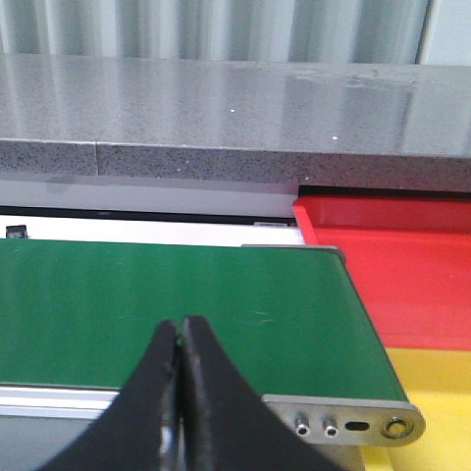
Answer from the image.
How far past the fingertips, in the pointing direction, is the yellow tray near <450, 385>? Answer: About 17.6 centimetres, forward only.
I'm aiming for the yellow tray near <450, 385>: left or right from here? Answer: It's right for the yellow tray near <450, 385>.
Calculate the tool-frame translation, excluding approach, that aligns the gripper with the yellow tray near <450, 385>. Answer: You'd move 18.2 centimetres right and 14.9 centimetres down.
